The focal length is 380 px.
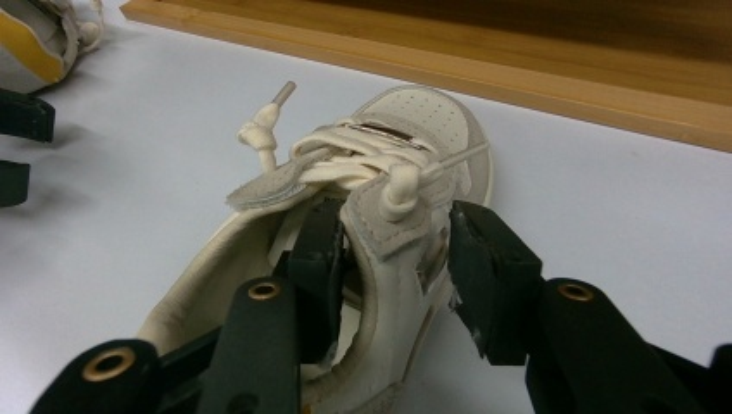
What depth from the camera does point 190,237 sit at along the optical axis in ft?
0.568

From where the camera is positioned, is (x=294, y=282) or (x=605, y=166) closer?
(x=294, y=282)

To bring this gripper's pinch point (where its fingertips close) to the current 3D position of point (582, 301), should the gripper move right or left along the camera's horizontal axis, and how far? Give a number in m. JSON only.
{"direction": "right", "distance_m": 0.030}

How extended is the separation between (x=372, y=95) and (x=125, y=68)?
0.626ft

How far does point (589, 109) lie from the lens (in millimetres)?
185

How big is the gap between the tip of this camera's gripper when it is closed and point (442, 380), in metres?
0.054

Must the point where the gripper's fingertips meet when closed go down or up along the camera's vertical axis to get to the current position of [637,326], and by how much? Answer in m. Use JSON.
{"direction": "down", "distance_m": 0.033}

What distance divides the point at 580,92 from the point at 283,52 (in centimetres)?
18.6

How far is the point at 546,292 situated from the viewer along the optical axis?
69 mm

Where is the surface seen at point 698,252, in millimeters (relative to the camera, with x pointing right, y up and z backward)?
(128, -17, -142)

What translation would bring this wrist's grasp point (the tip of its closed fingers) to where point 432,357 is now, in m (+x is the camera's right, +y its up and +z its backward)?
(0.015, -0.044, -0.018)

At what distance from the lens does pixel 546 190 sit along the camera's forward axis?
16.7 cm

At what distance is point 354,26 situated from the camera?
0.856 feet

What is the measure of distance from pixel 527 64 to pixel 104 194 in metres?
0.243

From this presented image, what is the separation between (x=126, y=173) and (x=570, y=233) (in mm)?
223

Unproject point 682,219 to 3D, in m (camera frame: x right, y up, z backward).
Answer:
(0.129, -0.005, -0.151)

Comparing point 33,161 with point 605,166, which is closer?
point 605,166

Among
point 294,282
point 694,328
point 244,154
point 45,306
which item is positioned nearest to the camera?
point 294,282

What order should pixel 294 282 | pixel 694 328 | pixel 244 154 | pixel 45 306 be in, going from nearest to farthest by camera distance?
pixel 294 282
pixel 694 328
pixel 45 306
pixel 244 154

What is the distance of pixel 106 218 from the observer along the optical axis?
7.33 inches

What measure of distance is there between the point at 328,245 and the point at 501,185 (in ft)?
0.392

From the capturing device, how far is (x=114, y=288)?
0.528 ft

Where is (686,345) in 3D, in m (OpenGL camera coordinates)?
(0.107, -0.046, -0.124)

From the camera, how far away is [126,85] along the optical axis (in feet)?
0.848

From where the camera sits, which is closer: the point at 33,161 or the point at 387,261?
the point at 387,261

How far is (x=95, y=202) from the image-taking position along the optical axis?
0.194 meters

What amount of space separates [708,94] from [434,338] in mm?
185
